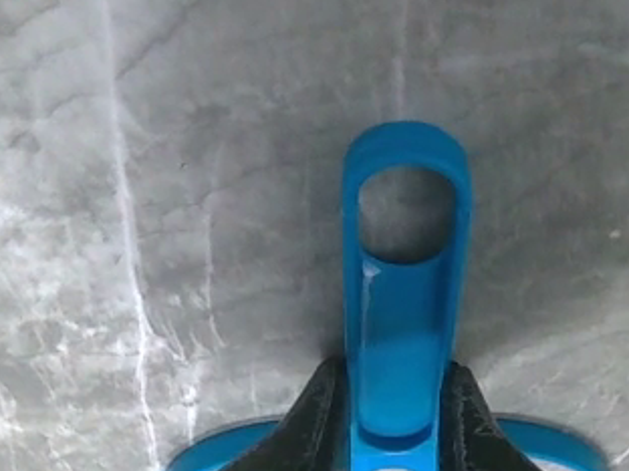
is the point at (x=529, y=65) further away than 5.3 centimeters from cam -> yes
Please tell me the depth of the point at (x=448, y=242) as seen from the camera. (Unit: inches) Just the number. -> 4.8
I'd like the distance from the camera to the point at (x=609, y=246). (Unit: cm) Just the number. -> 12.1
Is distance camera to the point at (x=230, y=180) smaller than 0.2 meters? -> yes
